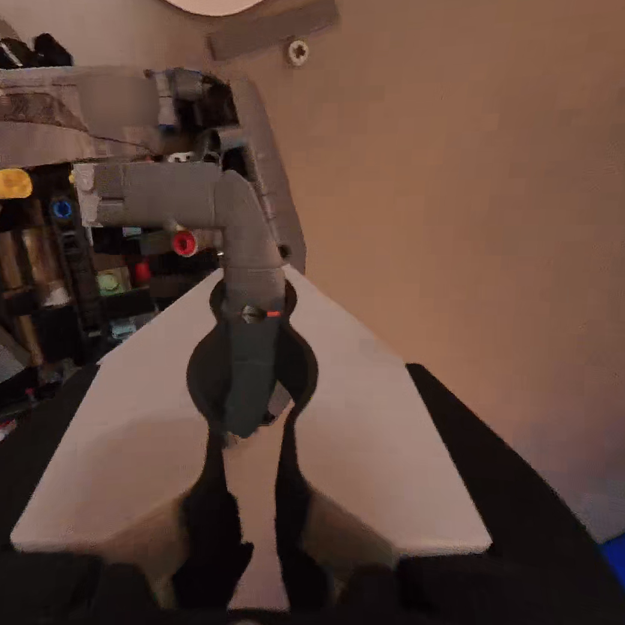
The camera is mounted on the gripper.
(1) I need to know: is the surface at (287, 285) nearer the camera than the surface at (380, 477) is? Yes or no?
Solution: no
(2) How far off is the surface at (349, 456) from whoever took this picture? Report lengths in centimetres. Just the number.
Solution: 7.7
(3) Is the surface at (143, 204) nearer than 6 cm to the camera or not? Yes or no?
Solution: no
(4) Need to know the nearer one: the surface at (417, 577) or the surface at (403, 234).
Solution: surface at (417, 577)
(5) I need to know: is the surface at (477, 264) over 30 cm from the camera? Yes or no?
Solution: no
